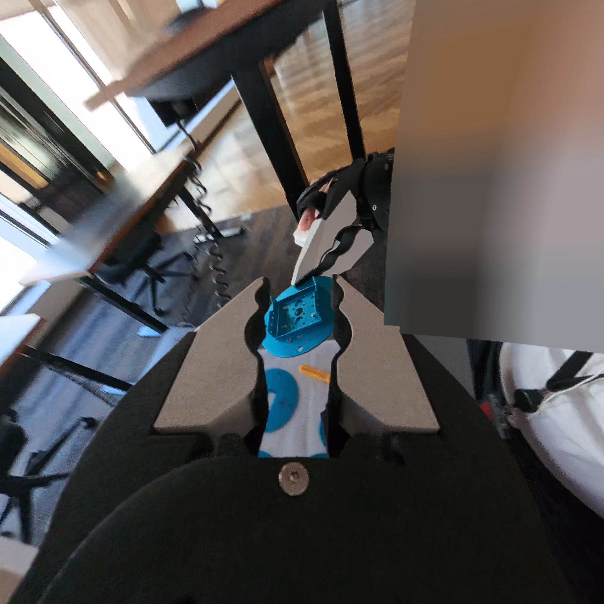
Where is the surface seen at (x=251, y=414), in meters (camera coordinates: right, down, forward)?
(-0.014, 0.032, 0.072)

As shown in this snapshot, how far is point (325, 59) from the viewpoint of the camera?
16.098 feet

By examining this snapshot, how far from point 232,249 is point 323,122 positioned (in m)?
2.181

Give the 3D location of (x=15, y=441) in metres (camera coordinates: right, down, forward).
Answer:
(-1.315, 0.642, 1.164)

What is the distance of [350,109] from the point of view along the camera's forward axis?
139.4cm

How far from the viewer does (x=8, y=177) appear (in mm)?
2178

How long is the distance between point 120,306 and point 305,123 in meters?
3.191

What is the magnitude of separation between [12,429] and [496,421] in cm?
188.2

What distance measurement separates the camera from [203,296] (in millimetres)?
1990

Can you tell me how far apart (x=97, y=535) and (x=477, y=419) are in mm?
83

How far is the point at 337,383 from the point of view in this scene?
7.4 cm

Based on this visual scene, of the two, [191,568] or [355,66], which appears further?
[355,66]

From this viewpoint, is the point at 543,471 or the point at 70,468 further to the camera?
the point at 70,468

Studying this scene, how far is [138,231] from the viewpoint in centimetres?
141.2

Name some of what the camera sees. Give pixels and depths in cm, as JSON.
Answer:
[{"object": "bracket", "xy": [295, 318], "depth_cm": 19.5}]

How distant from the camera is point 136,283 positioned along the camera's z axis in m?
2.557

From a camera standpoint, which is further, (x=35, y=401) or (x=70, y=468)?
(x=35, y=401)

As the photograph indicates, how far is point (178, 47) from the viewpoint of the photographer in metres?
0.449
